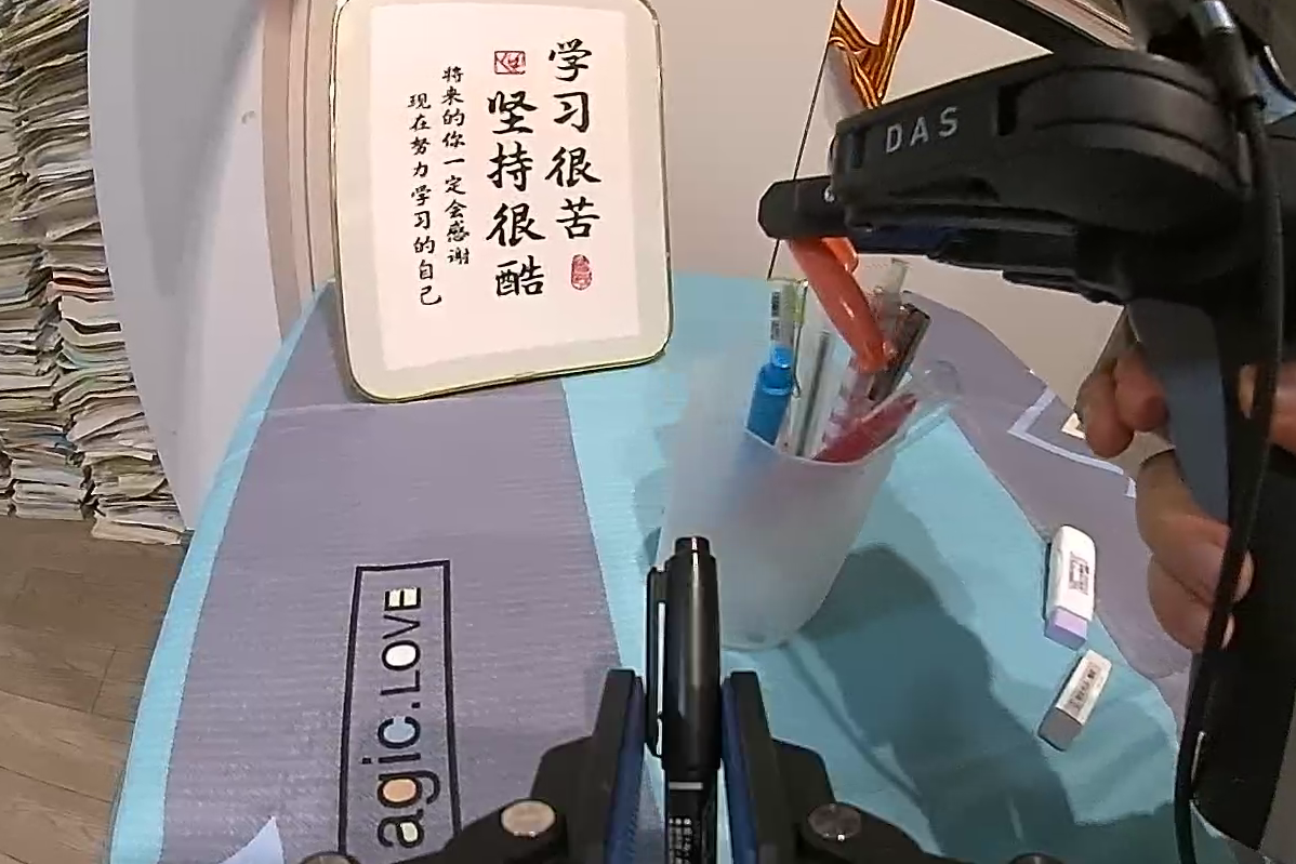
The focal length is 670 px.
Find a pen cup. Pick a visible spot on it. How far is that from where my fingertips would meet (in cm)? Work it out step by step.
Where the fingertips would meet: pixel (688, 698), depth: about 13.1 cm
Pen cup: pixel (780, 519), depth: about 20.5 cm
Forward = object depth - fingertip depth = 20.5 - 13.1 = 7.4 cm
Right of the fingertips: about 2.8 cm
Down from the fingertips: about -3.7 cm
Straight-line distance = sqrt(forward^2 + right^2 + down^2) = sqrt(7.4^2 + 2.8^2 + (-3.7)^2) = 8.7 cm
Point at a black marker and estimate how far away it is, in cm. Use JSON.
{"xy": [689, 754], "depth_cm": 10.9}
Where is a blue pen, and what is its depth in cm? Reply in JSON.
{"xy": [774, 383], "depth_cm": 17.1}
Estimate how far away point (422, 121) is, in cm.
27.9
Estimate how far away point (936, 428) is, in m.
0.407
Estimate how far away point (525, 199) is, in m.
0.322
